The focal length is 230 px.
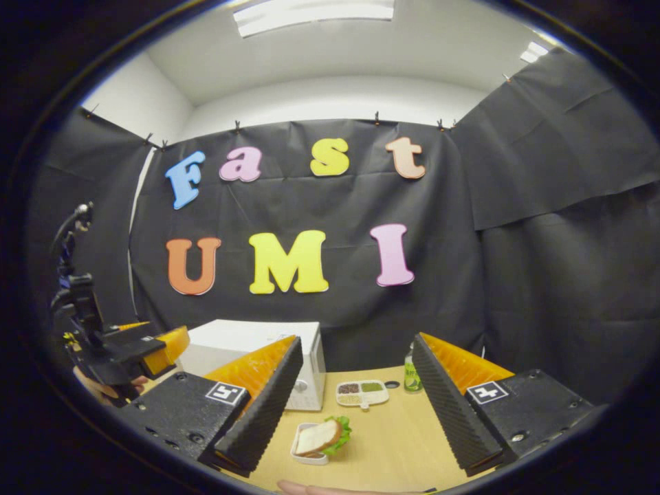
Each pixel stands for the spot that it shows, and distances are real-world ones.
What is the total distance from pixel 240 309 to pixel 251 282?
0.154 m

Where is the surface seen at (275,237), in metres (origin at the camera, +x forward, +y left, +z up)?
(0.977, 0.249, 0.051)

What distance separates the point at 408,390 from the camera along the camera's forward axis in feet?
1.642

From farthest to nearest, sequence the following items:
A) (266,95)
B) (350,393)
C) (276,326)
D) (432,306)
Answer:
(266,95) → (432,306) → (276,326) → (350,393)

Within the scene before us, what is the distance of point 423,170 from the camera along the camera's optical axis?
3.208ft

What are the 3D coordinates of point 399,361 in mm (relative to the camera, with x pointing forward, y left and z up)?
(828, -303, -586)

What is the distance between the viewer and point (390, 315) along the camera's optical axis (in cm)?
87.3

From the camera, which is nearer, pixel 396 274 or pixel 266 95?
pixel 396 274

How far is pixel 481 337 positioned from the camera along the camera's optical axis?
0.778 meters

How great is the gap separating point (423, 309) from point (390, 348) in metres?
0.245

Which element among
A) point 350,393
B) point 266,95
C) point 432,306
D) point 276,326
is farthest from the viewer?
point 266,95

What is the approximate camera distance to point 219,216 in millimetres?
995

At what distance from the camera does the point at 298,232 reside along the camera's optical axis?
3.212ft

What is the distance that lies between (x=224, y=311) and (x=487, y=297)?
122.5 cm

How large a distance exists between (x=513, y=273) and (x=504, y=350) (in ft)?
1.266

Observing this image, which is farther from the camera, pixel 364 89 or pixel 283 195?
pixel 364 89

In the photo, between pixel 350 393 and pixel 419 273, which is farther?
pixel 419 273

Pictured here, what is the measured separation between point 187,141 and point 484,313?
194.1 centimetres

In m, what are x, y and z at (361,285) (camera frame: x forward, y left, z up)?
(0.905, -0.130, -0.182)

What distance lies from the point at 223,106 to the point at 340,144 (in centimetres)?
125.0

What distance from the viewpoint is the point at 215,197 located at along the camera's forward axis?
1005 mm

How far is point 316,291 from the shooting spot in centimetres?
92.2

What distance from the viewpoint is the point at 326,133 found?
104.6cm
